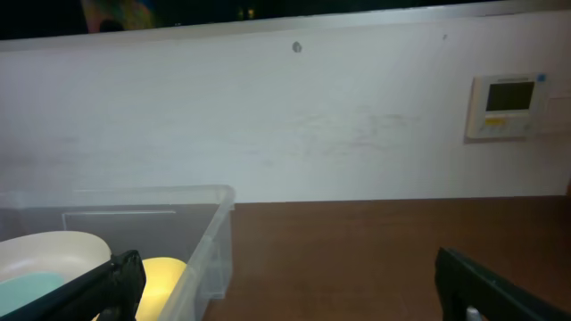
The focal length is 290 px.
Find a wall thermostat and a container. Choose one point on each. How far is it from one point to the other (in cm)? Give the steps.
Wall thermostat: at (508, 94), depth ≈ 55.7 cm
Container: at (167, 222), depth ≈ 45.8 cm
Difference in the image plane ≈ 66.2 cm
Depth difference = 55.7 - 45.8 = 9.9 cm
Straight-line distance = sqrt(difference in the image plane^2 + depth difference^2) = sqrt(66.2^2 + 9.9^2) = 66.9 cm
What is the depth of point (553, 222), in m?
0.529
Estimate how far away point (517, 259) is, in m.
0.443
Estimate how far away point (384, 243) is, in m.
0.501
